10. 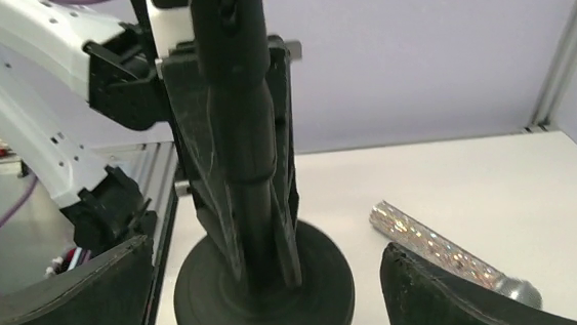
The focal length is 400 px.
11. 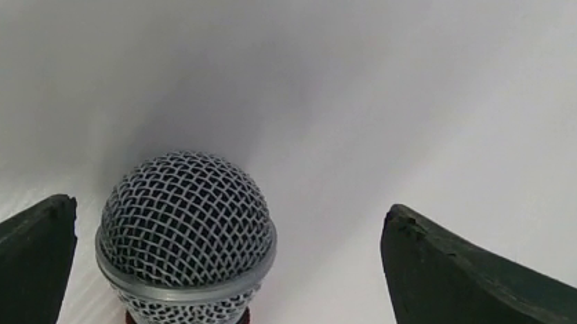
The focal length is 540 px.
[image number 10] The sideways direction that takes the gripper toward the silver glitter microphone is right.
